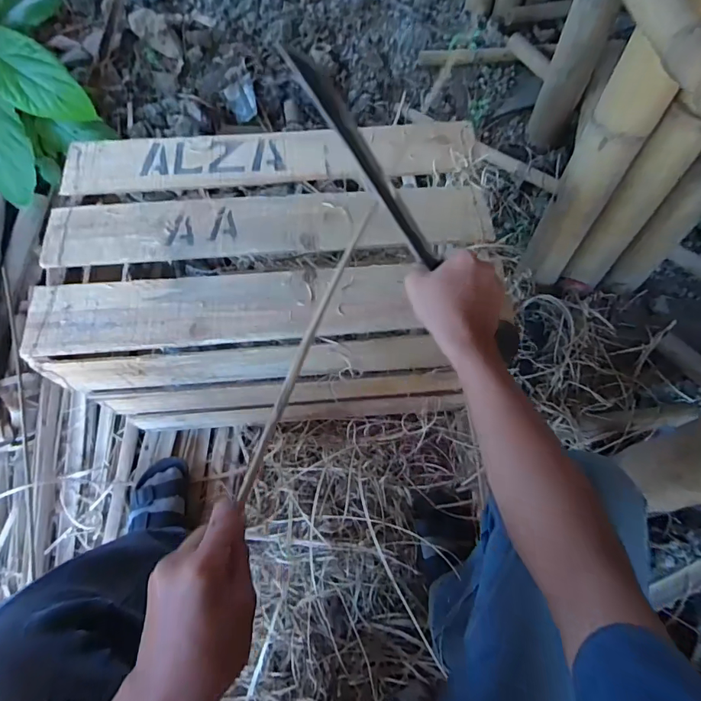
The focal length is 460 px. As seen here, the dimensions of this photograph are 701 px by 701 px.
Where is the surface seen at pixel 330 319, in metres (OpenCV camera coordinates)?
(-0.024, -0.037, 0.555)

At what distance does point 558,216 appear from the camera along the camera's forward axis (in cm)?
80.6

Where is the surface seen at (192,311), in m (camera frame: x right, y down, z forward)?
(-0.192, -0.048, 0.563)

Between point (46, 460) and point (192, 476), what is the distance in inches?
10.31

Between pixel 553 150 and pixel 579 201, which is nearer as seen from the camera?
pixel 579 201

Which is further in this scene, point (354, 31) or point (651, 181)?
point (354, 31)

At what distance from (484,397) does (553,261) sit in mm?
591

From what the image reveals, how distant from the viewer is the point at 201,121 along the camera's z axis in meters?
1.204

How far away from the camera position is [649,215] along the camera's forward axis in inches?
30.87

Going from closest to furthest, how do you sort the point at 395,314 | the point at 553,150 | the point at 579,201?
the point at 395,314, the point at 579,201, the point at 553,150

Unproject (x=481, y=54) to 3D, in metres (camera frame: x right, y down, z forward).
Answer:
(0.357, -0.807, 1.262)

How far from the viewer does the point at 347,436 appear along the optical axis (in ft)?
2.697

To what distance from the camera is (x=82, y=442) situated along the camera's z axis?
33.59 inches

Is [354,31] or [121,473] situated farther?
[354,31]

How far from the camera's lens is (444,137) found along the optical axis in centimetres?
67.9

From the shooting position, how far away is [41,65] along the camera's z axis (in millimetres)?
828

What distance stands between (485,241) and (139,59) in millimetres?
1257

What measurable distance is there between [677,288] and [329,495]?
2.783 ft

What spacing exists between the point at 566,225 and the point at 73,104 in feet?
3.093

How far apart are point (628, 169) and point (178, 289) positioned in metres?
0.683

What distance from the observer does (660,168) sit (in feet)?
2.216

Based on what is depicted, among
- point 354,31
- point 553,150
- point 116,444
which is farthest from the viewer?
point 354,31

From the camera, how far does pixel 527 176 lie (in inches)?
42.58
